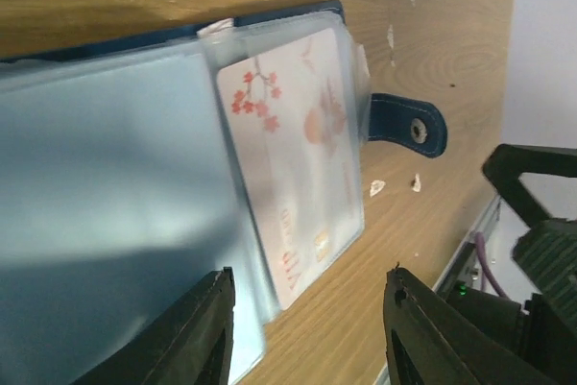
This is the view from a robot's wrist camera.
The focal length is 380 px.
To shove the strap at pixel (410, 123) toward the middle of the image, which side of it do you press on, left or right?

right

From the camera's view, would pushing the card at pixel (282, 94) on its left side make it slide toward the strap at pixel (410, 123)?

yes

